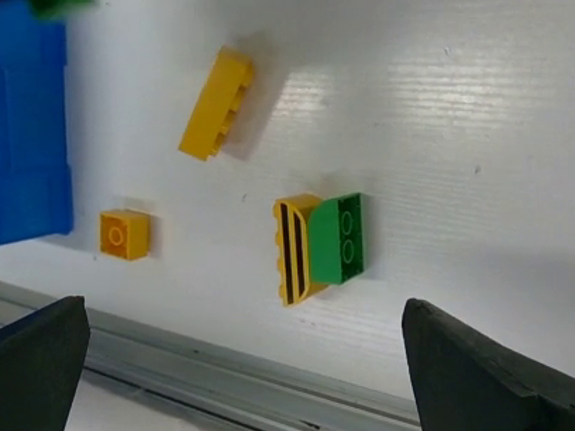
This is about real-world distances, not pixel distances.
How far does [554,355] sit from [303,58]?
210 millimetres

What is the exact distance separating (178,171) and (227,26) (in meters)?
0.103

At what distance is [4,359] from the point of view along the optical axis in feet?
0.327

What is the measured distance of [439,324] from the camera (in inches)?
4.79

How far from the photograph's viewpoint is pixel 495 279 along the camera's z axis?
0.945 ft

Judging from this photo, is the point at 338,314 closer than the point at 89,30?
Yes

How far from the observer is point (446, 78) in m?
0.288

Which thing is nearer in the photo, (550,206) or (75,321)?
(75,321)

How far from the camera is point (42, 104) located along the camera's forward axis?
41.6 centimetres

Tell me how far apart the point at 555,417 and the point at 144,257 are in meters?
0.372

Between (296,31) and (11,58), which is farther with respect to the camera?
(11,58)

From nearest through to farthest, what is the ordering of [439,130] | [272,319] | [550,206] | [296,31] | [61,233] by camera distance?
[550,206]
[439,130]
[296,31]
[272,319]
[61,233]

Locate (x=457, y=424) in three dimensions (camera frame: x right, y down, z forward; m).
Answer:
(0.033, 0.041, 0.107)

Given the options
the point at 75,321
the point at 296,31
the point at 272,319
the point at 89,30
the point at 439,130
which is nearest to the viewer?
the point at 75,321

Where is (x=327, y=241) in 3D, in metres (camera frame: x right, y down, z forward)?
(0.021, 0.014, 0.300)

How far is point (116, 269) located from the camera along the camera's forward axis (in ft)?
1.429

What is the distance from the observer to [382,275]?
320 millimetres

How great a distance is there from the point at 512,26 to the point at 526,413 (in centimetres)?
23.5

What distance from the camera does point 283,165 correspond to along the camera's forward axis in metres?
0.343

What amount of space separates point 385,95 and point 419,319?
19.4 centimetres

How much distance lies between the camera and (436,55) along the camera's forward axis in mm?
288

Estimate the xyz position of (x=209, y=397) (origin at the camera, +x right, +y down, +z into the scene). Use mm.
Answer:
(-60, 139, 413)

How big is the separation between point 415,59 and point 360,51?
32 mm
